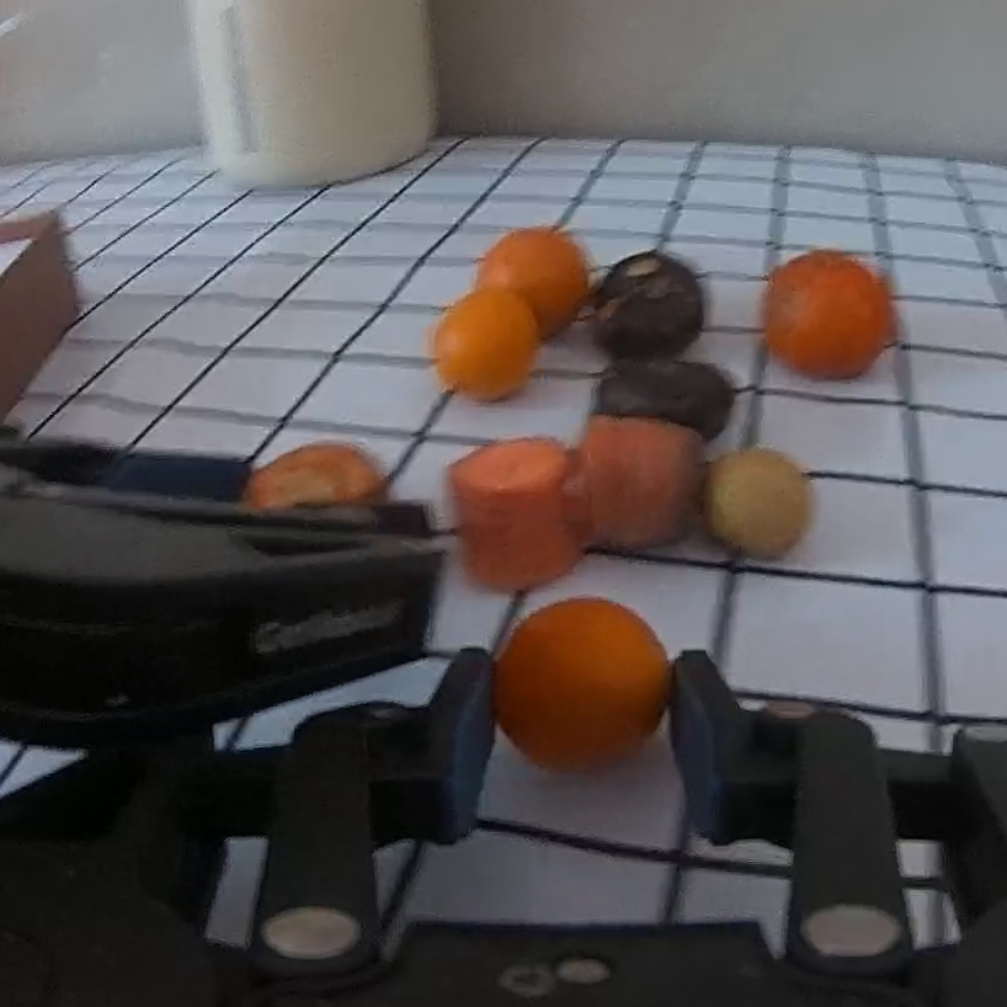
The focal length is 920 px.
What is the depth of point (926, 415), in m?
0.266
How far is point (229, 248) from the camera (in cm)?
40.5
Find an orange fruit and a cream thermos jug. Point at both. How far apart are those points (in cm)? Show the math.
Orange fruit: at (584, 675), depth ≈ 13.2 cm
Cream thermos jug: at (310, 14), depth ≈ 41.5 cm
Gap in the image plane ≈ 29.1 cm
Depth gap = 41.5 − 13.2 = 28.3 cm
Total distance = √(gap in the image plane² + depth gap²) = √(29.1² + 28.3²) = 40.6 cm
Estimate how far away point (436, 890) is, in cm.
14.8
